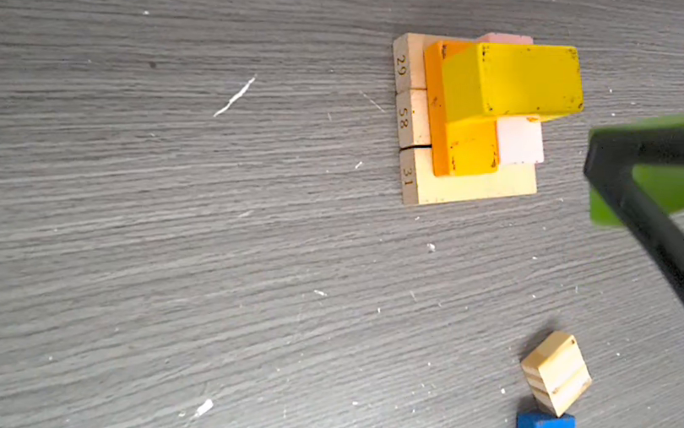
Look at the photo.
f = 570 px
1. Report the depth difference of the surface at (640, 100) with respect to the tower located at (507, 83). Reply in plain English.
With the tower located at (507, 83) set to zero depth, the surface at (640, 100) sits at 122 millimeters.
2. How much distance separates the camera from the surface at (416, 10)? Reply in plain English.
Looking through the camera, the surface at (416, 10) is about 281 millimeters away.
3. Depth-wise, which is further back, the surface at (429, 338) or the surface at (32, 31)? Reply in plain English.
Out of the surface at (429, 338) and the surface at (32, 31), the one further from the camera is the surface at (429, 338).
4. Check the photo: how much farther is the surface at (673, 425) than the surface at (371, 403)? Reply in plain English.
The difference in camera distance, the surface at (673, 425) minus the surface at (371, 403), is 87 millimeters.
